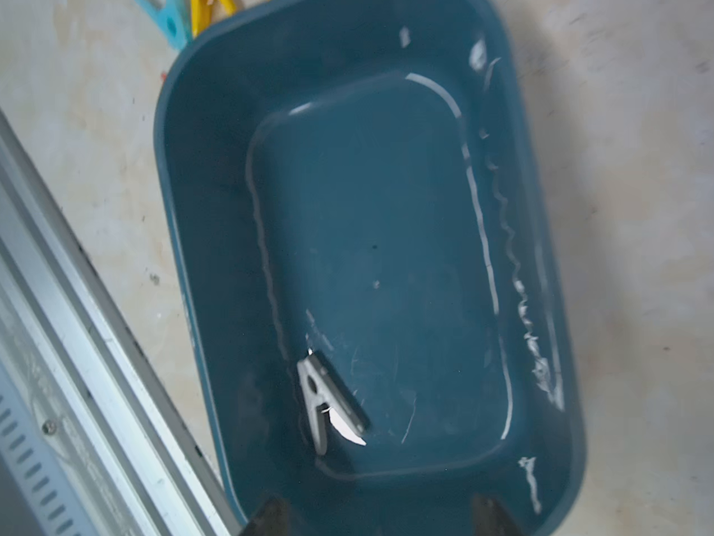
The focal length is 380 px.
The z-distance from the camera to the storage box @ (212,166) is 211 millimeters.
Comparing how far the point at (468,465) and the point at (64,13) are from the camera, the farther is the point at (64,13).
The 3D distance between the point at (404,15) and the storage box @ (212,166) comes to 122 millimeters.
